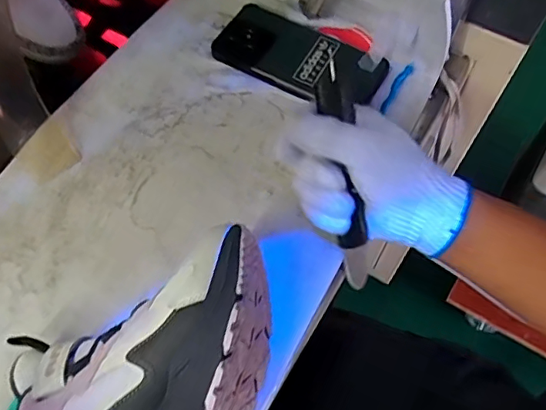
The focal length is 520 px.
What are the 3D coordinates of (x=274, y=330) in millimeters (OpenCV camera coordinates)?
(1, 96, 403)

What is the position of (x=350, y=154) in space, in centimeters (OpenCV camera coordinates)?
(5.6, -3.6, 37.5)

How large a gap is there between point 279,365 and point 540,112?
92.0 centimetres

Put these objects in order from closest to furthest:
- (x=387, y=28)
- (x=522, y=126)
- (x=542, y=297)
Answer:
(x=542, y=297)
(x=387, y=28)
(x=522, y=126)

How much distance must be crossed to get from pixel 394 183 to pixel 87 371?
239 millimetres

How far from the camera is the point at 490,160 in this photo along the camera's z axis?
4.042ft

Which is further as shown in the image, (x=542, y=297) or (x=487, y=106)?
(x=487, y=106)

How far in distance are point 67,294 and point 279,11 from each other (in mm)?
338

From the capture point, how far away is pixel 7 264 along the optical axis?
0.419 metres

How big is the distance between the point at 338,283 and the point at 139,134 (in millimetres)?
225

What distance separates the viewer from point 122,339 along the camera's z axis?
0.326 m

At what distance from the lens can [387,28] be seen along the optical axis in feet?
1.662

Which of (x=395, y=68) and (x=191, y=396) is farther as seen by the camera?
(x=395, y=68)

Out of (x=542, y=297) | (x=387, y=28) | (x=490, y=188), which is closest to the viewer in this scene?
(x=542, y=297)

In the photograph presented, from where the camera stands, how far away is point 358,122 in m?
0.397

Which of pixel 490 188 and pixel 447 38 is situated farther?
pixel 490 188

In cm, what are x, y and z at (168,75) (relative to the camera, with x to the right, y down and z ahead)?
(-10.2, -12.7, 51.1)

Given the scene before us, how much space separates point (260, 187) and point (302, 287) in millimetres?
97

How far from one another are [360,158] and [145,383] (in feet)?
0.672

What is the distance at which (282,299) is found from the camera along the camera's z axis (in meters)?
0.415

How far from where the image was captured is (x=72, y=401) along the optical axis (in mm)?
312

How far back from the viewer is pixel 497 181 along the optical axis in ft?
4.137

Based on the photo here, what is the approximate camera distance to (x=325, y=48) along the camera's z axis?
51.4 centimetres
